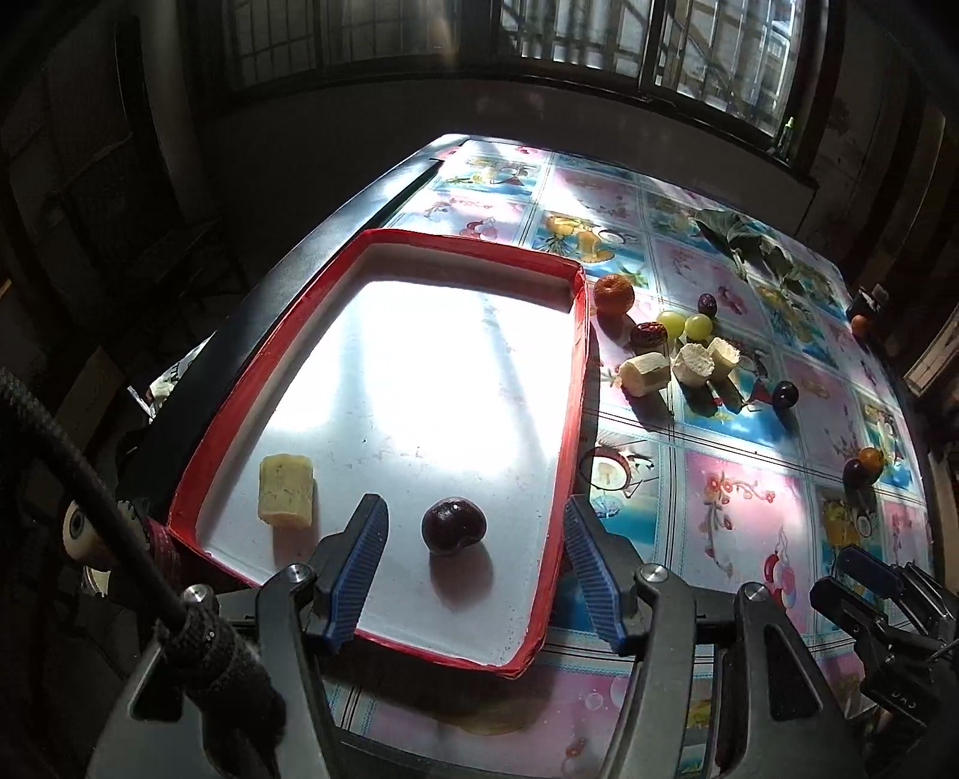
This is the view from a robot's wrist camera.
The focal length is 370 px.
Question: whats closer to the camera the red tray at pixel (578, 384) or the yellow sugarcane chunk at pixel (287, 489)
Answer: the yellow sugarcane chunk

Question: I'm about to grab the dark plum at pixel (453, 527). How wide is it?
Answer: around 3.1cm

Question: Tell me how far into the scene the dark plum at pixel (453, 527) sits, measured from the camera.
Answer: around 16.7cm

